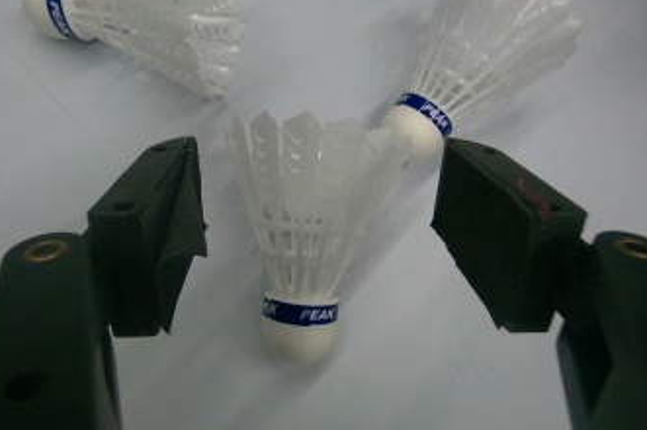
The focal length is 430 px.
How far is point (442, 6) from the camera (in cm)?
17.0
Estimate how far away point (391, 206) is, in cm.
17.7
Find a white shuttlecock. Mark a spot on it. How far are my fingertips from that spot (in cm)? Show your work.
Where the fingertips would meet: pixel (318, 177), depth ≈ 10.8 cm
White shuttlecock: pixel (153, 6), depth ≈ 13.4 cm
Ahead = object depth - fingertip depth = 13.4 - 10.8 = 2.6 cm
Right of the fingertips ≈ -5.1 cm
Down from the fingertips ≈ -5.5 cm
Straight-line distance = √(ahead² + right² + down²) = √(2.6² + (-5.1)² + (-5.5)²) = 7.9 cm
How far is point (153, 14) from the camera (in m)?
0.135
